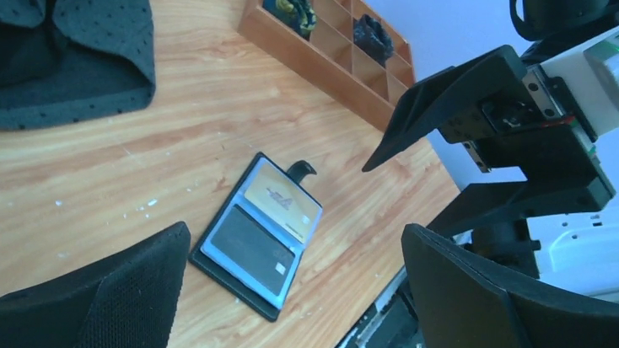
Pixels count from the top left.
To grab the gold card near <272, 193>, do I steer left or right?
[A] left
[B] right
A
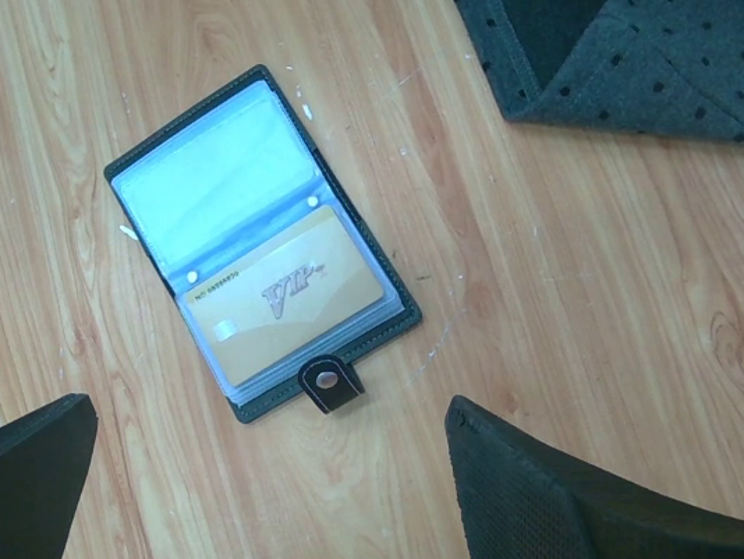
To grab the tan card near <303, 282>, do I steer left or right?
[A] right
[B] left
A
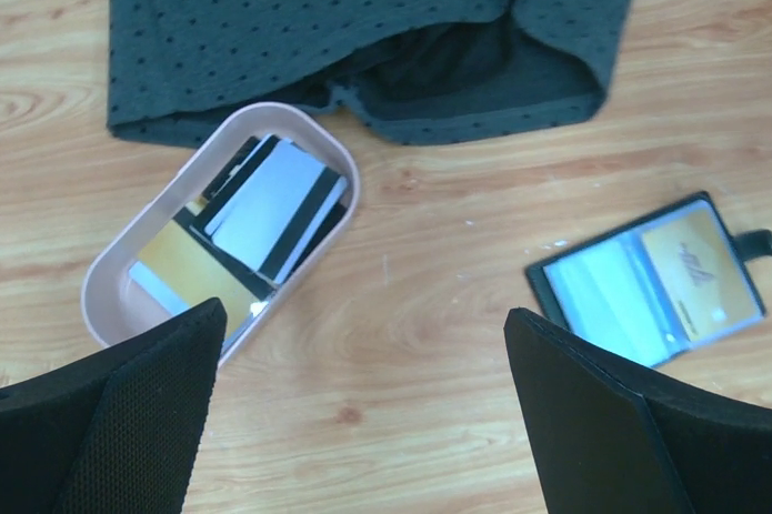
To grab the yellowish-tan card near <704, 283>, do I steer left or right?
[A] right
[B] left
A
